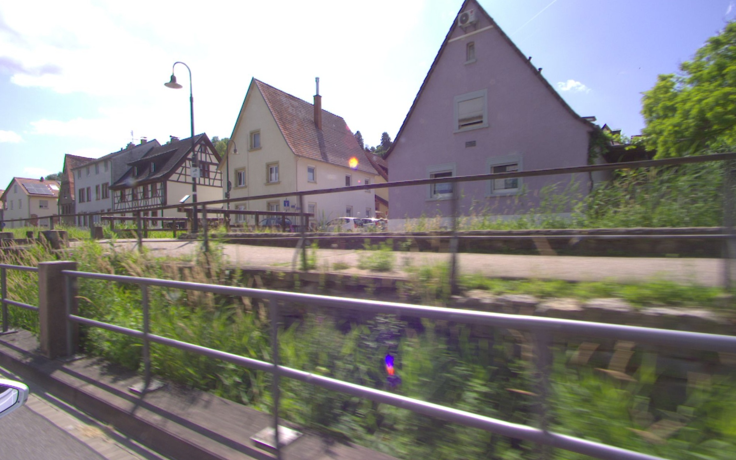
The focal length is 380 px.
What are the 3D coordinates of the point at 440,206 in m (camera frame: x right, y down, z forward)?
(3.36, -1.04, 17.70)

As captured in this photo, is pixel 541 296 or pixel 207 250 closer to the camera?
pixel 541 296

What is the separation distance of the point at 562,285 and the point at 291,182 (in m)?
25.7

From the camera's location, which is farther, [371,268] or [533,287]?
[371,268]

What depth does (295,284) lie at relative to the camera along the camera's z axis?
462 centimetres

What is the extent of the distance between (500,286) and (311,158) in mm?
26039

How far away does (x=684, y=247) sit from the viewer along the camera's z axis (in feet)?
16.5

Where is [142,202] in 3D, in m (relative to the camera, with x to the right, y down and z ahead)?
(-24.03, -2.88, 40.72)

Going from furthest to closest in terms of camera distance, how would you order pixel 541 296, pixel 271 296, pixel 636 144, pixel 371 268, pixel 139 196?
pixel 139 196 > pixel 636 144 > pixel 271 296 > pixel 371 268 > pixel 541 296

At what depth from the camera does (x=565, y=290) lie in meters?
3.40

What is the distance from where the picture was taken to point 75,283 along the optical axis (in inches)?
183

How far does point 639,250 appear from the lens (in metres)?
5.29

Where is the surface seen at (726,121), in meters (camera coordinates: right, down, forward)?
(7.75, -2.25, 8.34)

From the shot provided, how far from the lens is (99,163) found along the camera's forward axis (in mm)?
47706

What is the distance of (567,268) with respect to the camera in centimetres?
425

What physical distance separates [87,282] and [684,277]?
6495mm

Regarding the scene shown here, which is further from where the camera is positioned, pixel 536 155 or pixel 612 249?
pixel 536 155

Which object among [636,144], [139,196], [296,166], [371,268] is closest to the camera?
[371,268]

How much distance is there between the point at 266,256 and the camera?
22.3 ft

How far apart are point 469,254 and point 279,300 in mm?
3251

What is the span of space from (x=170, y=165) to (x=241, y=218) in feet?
45.7

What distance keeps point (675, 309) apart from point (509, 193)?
1377 centimetres

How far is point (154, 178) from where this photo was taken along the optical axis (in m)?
37.9
